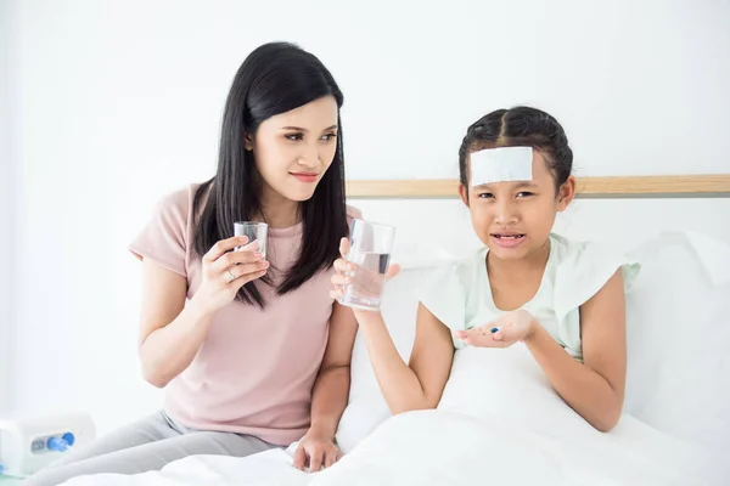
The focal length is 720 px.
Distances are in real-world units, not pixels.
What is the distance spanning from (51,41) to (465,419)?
2227 millimetres

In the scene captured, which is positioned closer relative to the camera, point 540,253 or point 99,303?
point 540,253

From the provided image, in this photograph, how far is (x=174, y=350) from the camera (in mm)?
1471

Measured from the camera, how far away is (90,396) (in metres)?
2.62

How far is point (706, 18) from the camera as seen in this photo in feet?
5.67

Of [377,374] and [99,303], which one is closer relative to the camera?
[377,374]

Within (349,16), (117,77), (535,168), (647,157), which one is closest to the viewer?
(535,168)

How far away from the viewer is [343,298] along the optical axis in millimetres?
1285

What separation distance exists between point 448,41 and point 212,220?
2.87ft

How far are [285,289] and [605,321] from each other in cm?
67

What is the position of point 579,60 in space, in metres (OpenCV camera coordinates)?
(0.55, -0.47, 1.84)

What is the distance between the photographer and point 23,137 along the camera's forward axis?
106 inches

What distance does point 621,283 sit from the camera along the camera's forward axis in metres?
1.41

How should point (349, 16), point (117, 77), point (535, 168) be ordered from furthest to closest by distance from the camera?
1. point (117, 77)
2. point (349, 16)
3. point (535, 168)

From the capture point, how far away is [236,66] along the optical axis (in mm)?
2354

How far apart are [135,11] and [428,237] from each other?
135cm

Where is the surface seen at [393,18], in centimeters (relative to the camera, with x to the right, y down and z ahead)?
(8, -65, 209)

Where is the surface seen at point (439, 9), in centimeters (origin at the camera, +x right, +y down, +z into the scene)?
(21, -66, 201)

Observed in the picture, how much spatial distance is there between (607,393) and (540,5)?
1.06m

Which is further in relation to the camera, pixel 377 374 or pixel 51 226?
pixel 51 226

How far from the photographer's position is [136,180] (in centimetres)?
252

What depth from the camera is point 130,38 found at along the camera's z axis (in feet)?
8.21

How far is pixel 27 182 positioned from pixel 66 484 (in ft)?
5.91
